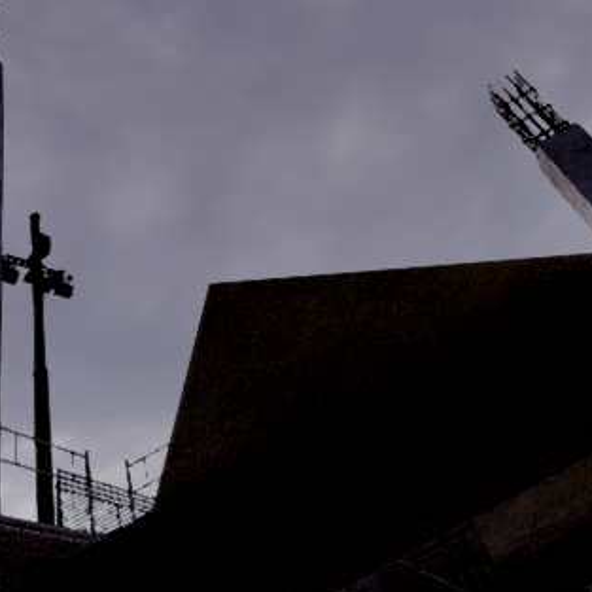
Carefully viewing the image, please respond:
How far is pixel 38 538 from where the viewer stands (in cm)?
999

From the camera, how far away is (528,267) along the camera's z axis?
1.62 meters

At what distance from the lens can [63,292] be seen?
19760mm

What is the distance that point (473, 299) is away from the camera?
166 centimetres

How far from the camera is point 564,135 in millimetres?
7531

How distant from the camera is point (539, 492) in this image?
152 inches

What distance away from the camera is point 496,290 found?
5.45 ft

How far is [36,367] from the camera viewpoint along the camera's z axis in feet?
54.0

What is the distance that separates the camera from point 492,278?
160cm
